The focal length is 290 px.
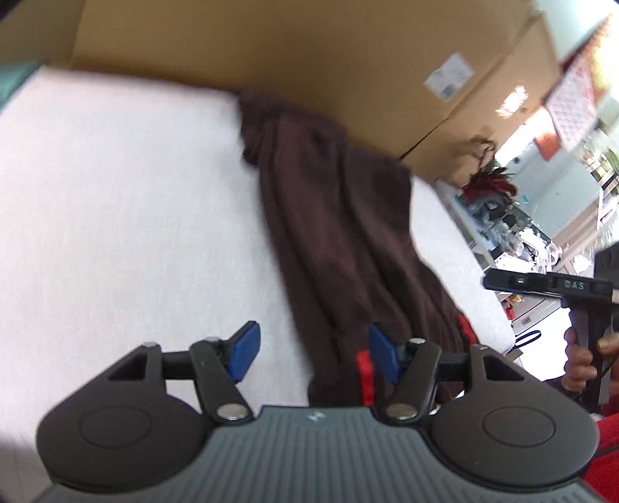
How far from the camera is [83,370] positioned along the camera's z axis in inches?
4.28

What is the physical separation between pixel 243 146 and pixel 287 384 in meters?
0.26

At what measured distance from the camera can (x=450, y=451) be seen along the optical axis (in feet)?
0.15

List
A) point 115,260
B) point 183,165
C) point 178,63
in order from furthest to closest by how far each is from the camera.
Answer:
point 178,63 > point 183,165 > point 115,260

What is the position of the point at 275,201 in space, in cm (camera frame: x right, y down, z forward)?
(-3.8, -5.1, 25.6)

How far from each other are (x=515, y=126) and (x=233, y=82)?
2.306 ft

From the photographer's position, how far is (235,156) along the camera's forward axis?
0.29m

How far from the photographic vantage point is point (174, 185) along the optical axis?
0.729ft

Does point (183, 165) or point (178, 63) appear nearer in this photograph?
point (183, 165)

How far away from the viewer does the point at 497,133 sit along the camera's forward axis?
594 millimetres

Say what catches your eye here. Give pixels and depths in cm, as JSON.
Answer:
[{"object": "white fluffy cover", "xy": [116, 232], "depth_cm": 16.7}, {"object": "dark brown garment", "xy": [341, 232], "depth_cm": 28.8}]

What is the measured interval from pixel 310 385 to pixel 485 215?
0.67 metres

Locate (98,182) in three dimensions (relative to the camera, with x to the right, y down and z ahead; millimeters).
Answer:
(-177, -61, 177)

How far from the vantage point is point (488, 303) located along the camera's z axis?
0.43m

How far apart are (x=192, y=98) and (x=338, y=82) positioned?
22.2 centimetres

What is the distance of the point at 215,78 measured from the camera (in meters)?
0.34

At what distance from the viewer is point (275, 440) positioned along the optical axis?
51 millimetres

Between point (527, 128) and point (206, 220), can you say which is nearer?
point (206, 220)
